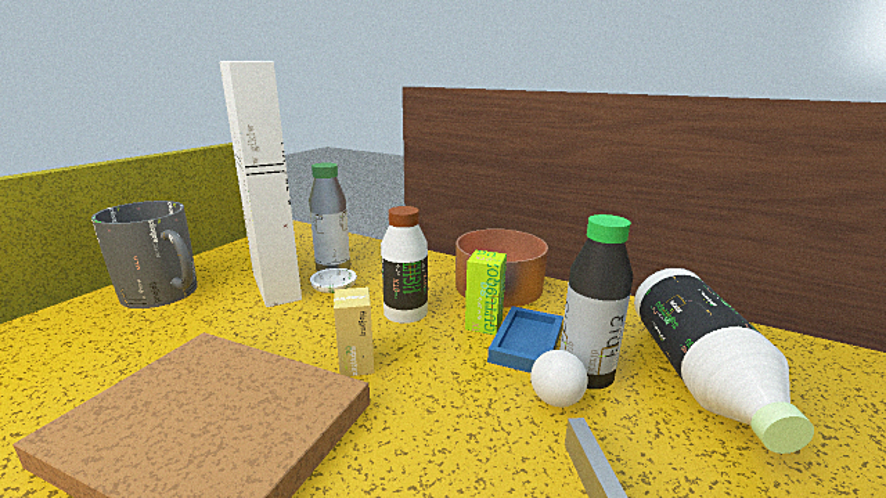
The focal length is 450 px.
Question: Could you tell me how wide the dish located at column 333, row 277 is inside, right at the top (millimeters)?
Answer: Around 45 mm

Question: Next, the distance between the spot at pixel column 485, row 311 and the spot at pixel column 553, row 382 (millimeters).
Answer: Around 120 mm

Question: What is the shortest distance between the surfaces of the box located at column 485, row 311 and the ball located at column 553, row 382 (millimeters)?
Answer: Around 78 mm

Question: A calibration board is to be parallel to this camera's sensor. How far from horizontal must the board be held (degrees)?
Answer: Around 68°

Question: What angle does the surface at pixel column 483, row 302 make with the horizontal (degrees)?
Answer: Around 90°

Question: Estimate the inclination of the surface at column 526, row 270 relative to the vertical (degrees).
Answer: Around 0°

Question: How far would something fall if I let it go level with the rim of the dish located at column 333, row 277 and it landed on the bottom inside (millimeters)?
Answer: Around 10 mm

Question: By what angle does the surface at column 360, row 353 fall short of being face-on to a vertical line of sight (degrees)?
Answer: Around 90°

